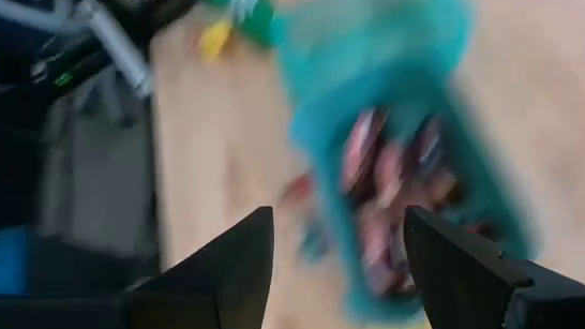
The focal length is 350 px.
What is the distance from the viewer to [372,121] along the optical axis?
0.341 meters

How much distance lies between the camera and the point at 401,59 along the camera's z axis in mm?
293

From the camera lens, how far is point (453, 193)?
29.5 centimetres

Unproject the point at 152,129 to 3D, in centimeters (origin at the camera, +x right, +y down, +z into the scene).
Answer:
(-21.0, -5.4, 53.5)

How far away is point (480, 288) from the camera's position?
0.212 ft

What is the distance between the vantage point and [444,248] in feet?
0.256

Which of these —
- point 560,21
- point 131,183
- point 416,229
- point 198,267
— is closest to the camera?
point 198,267

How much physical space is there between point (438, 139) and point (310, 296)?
20.0 cm

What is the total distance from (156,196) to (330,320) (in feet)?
0.962

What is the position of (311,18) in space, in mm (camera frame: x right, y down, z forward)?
(22, -171, 405)

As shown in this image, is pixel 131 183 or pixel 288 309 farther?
pixel 131 183

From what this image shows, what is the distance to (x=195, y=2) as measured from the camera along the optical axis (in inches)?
22.18

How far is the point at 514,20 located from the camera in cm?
33.4

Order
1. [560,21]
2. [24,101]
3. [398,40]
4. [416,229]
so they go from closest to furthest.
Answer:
[416,229], [560,21], [398,40], [24,101]

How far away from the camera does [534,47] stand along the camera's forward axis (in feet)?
1.048

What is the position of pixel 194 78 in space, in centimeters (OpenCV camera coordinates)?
(-14.5, -12.8, 52.3)

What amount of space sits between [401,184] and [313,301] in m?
0.151

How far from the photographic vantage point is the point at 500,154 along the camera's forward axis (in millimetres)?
309

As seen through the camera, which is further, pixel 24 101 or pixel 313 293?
pixel 24 101

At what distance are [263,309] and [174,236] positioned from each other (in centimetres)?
39.9

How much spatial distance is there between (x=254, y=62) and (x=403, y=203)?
0.288 m

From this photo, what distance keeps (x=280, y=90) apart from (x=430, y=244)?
0.380m

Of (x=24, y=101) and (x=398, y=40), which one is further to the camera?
(x=24, y=101)
